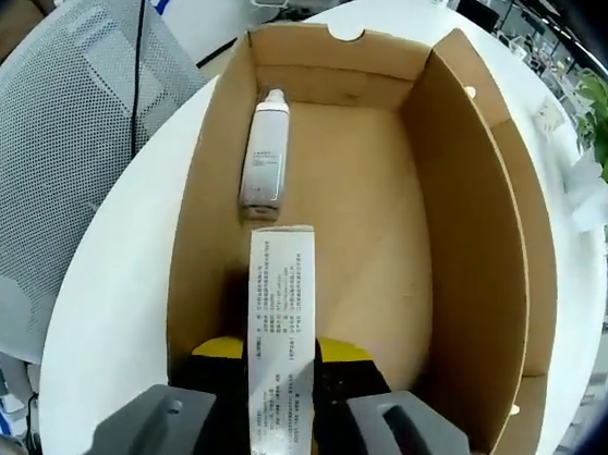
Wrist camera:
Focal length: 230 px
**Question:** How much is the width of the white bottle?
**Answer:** 0.027 m

